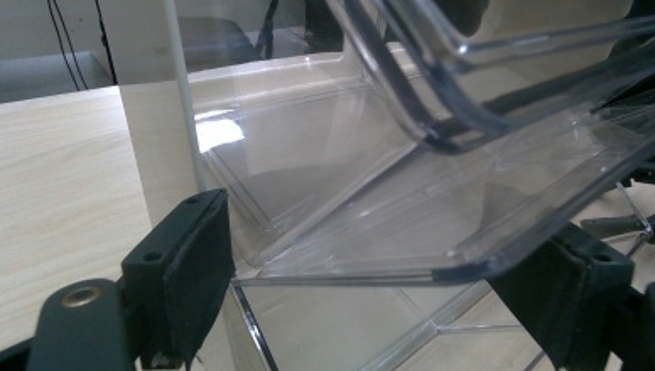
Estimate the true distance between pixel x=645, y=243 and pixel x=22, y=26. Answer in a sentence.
That's roughly 162.1 cm.

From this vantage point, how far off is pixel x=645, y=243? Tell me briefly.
Around 34.9 cm.

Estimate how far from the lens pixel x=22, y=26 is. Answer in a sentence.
Its depth is about 115.7 cm.

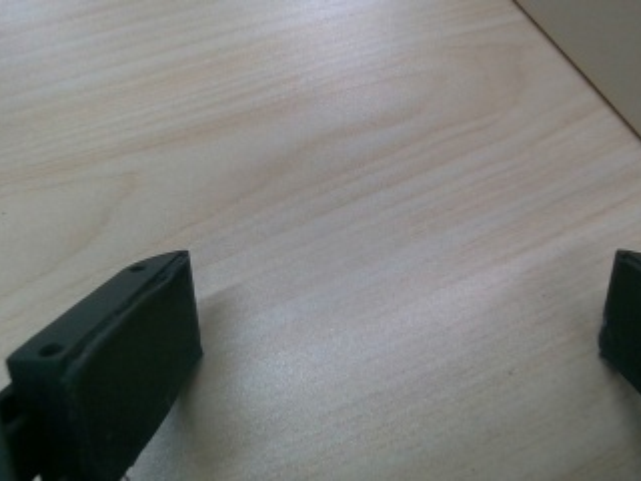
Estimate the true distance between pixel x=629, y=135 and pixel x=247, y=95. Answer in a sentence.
That's roughly 11.4 cm.

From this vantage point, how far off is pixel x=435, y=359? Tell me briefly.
Around 9.4 cm.

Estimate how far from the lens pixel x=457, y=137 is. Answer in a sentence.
Its depth is about 12.2 cm.

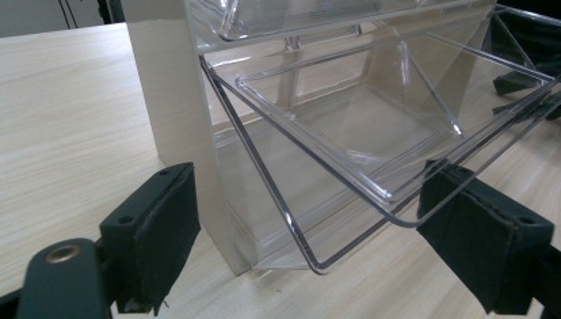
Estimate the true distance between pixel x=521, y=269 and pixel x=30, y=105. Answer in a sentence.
That's roughly 35.7 cm.

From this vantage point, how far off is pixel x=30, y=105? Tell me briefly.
Around 26.8 cm.

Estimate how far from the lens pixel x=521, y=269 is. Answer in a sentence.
Its depth is about 6.5 cm.

